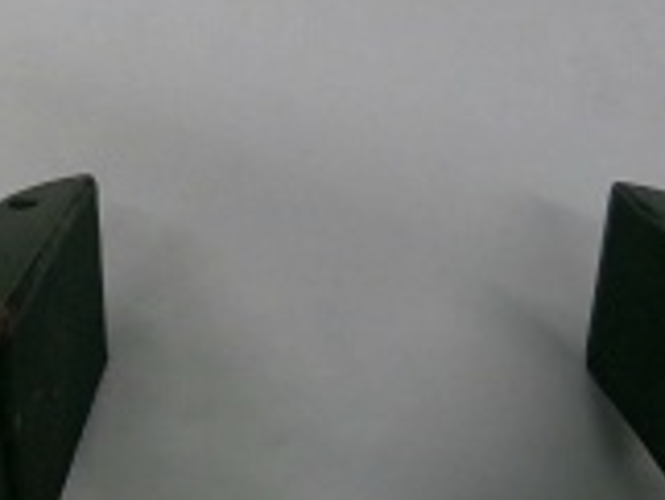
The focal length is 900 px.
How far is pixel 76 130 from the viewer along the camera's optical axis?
118 millimetres

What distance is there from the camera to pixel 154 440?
0.101 m

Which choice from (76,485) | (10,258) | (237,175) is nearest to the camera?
(10,258)

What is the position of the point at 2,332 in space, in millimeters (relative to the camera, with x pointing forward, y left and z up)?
(63, 24, -6)

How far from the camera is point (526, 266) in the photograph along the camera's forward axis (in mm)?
116

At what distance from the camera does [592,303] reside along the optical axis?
109mm

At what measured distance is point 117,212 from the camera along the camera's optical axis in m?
0.113

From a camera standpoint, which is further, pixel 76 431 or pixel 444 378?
pixel 444 378

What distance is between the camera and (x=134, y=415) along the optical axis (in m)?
0.102

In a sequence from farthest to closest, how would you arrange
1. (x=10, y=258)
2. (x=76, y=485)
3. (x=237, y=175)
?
1. (x=237, y=175)
2. (x=76, y=485)
3. (x=10, y=258)

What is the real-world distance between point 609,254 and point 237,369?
0.142ft

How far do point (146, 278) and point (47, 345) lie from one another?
1.51 inches

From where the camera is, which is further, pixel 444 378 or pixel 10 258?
pixel 444 378

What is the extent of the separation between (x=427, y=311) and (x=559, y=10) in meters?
0.055

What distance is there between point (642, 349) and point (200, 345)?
0.161 feet

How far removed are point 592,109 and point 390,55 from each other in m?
0.029

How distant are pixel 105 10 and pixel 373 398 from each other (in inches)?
2.69

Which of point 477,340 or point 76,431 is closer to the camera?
point 76,431

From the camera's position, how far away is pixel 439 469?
10.3 cm

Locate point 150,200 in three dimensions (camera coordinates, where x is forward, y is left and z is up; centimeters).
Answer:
(11.5, 2.4, 0.6)

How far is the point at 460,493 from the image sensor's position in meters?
0.102

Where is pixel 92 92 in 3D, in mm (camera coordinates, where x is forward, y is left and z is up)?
(121, 33, 22)

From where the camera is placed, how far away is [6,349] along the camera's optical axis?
0.063 m
